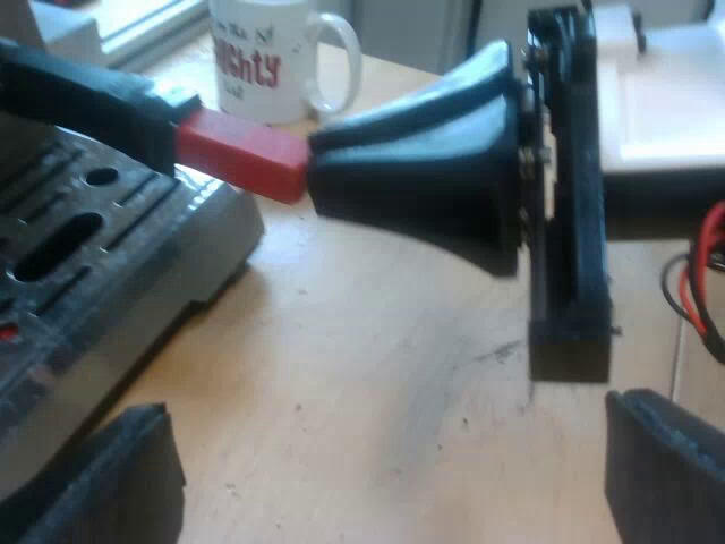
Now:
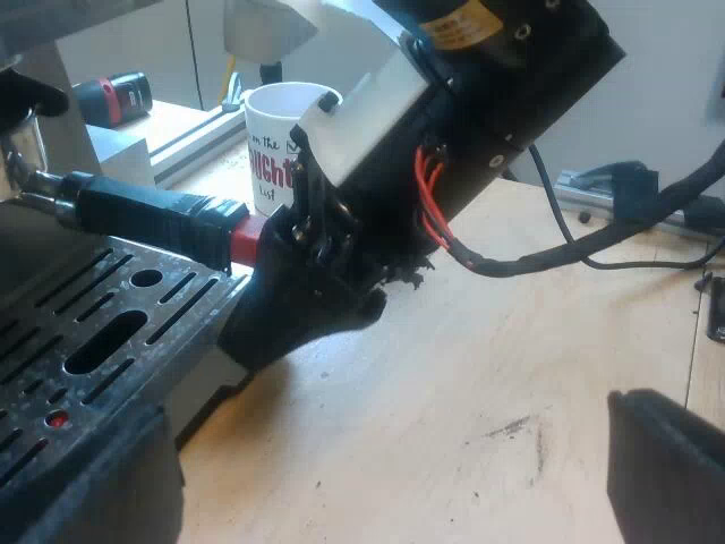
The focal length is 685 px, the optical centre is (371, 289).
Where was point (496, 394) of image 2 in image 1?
[485, 317]
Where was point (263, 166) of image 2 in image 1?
[229, 57]
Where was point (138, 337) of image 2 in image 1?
[96, 242]
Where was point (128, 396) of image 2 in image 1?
[87, 308]
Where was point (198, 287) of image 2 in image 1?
[164, 189]
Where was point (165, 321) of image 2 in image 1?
[126, 226]
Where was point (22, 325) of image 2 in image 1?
out of view
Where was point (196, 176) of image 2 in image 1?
[154, 67]
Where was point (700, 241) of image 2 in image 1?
hidden
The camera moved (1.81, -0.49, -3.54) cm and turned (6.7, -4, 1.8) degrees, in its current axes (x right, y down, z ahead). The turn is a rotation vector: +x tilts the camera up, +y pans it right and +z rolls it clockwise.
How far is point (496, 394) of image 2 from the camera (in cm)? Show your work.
Same point in image 1: (485, 317)
Lens distortion: small
With the camera's turn undone = (485, 317) rotated by (-6.7, 4, -1.8) degrees = (539, 395)
Parallax in x = 539 − 496 = 43 px
Pixels from centre = 539 − 371 = 168 px
Depth = (focal length × move right − pixels from centre × move ahead) / parallax = (685 × 1.81 − 168 × (-3.54)) / 43 = (1239.85 − (-594.72)) / 43 = 1834.57 / 43 = 42.7 cm
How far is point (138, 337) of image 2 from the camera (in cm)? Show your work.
Same point in image 1: (96, 242)
Lens distortion: small
With the camera's turn undone = (96, 242) rotated by (-6.7, 4, -1.8) degrees = (150, 330)
Parallax in x = 150 − 138 = 12 px
Pixels from centre = 150 − 371 = -221 px
Depth = (focal length × move right − pixels from centre × move ahead) / parallax = (685 × 1.81 − (-221) × (-3.54)) / 12 = (1239.85 − 782.34) / 12 = 457.51 / 12 = 38.1 cm
